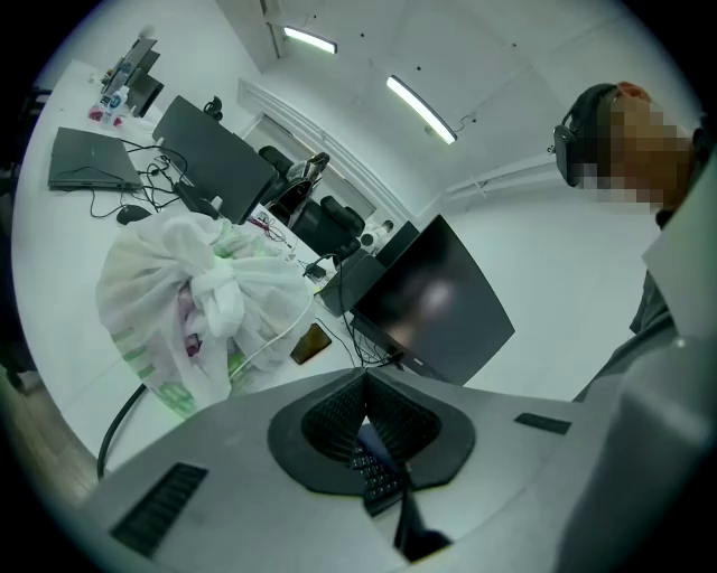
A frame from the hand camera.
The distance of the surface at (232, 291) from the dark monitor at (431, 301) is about 46 centimeters.
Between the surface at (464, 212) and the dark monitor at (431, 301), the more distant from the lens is the surface at (464, 212).
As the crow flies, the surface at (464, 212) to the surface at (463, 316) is 223 centimeters.
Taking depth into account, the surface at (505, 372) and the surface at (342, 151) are 345 centimeters apart.
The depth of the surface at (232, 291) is 12 centimeters.
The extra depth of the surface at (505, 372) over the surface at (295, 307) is 47 centimeters.
